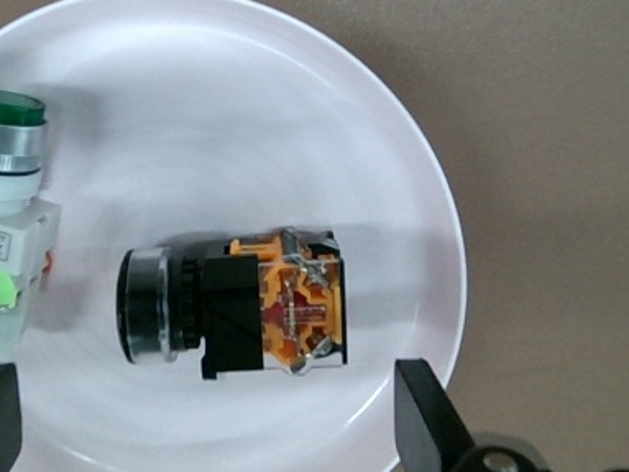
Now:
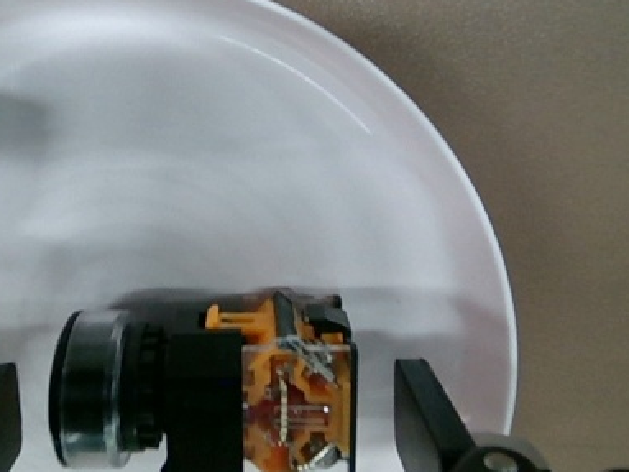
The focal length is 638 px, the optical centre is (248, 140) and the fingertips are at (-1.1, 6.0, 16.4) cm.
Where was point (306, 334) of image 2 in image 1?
[306, 255]
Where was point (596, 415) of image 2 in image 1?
[537, 318]
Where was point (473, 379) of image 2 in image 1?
[434, 288]
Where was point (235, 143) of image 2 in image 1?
[247, 118]
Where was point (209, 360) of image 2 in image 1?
[234, 276]
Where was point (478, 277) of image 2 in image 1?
[434, 209]
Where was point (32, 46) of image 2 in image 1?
[88, 50]
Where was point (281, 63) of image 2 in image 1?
[279, 53]
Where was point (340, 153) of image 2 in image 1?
[327, 121]
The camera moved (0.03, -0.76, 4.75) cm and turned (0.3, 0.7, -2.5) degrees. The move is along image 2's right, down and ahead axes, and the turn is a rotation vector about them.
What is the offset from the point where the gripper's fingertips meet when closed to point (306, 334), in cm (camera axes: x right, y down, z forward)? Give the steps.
Match in image 1: (306, 255)
Lens distortion: small
Without the rotation = (306, 255) rotated by (-0.3, -0.7, 2.5) degrees = (293, 261)
Shift in y = 261 - 334 = -73 px
Pixels from centre = 261 - 140 = 121 px
Depth = (focal length × move down - pixels from centre × move ahead) / shift = (638 × (-0.76) - 121 × 4.75) / (-73) = (-484.88 - 574.75) / (-73) = -1059.63 / (-73) = 14.5 cm
Right of the camera = (x - centre x) × depth / focal length = (306 - 248) × 14.5 / 638 = 1.3 cm
Down from the camera = (y - centre y) × depth / focal length = (334 - 140) × 14.5 / 638 = 4.4 cm
Offset = (right, down, depth) - fingertips = (1.3, 4.4, 14.5) - (-1.1, 6.0, 16.4) = (2.4, -1.6, -1.9) cm
Between the fingers? maybe
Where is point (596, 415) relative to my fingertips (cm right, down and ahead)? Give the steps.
Match in image 1: (537, 318)
Lens distortion: small
Without the rotation = (537, 318) rotated by (-0.3, -0.7, 2.5) degrees = (520, 333)
Shift in y = 333 - 415 = -82 px
Pixels from centre = 333 - 140 = 193 px
Depth = (focal length × move down - pixels from centre × move ahead) / shift = (638 × (-0.76) - 193 × 4.75) / (-82) = (-484.88 - 916.75) / (-82) = -1401.63 / (-82) = 17.1 cm
Right of the camera ≈ 9.5 cm
Down from the camera ≈ 7.5 cm
Offset = (right, down, depth) - fingertips = (9.5, 7.5, 17.1) - (-1.1, 6.0, 16.4) = (10.6, 1.5, 0.7) cm
Between the fingers? no
